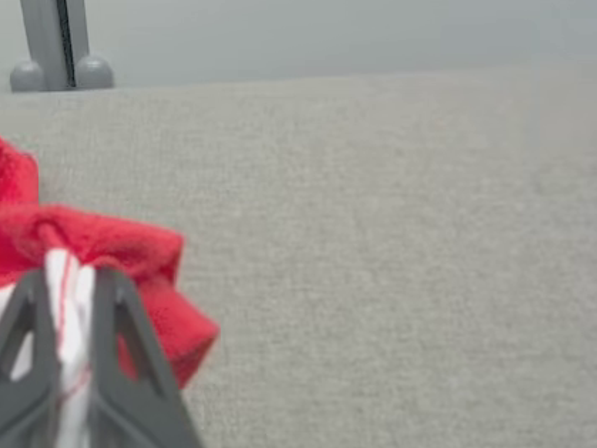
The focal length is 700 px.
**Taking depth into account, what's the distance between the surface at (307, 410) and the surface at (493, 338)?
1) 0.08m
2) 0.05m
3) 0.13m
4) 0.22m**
1

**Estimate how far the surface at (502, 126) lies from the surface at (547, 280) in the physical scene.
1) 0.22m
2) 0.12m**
2

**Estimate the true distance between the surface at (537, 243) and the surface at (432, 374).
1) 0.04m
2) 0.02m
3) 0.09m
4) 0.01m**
3

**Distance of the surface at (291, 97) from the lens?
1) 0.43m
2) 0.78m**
1

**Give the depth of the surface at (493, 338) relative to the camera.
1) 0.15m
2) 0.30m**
2

